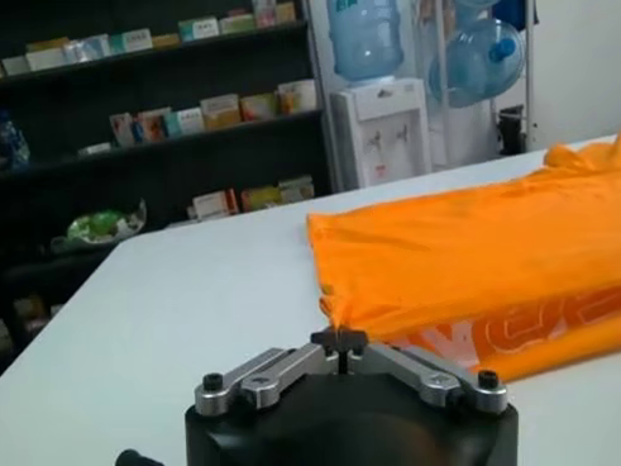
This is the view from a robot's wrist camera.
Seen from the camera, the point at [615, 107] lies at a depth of 202 centimeters.
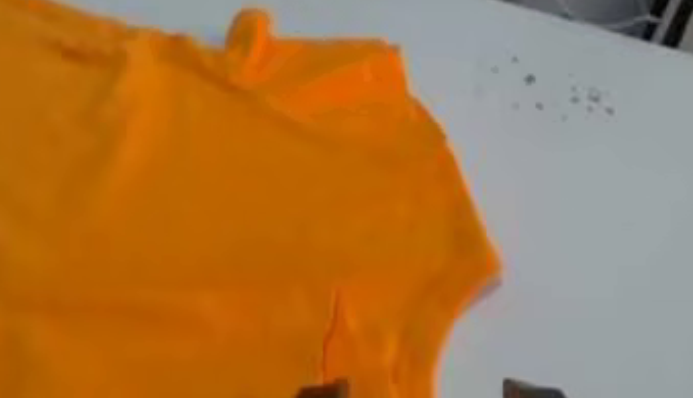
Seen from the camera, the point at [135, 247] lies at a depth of 34 centimeters.
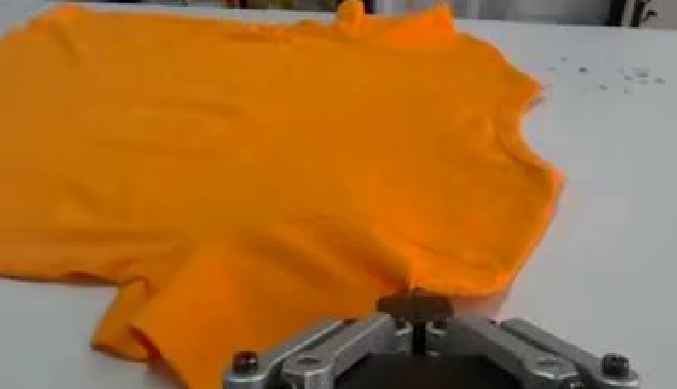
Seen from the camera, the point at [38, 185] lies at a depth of 37 centimeters.
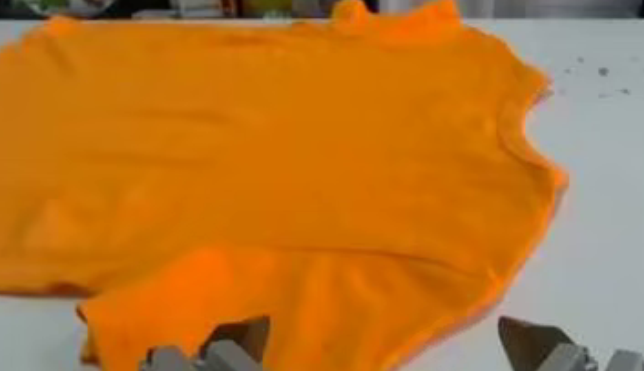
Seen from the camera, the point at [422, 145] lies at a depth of 41 centimeters.
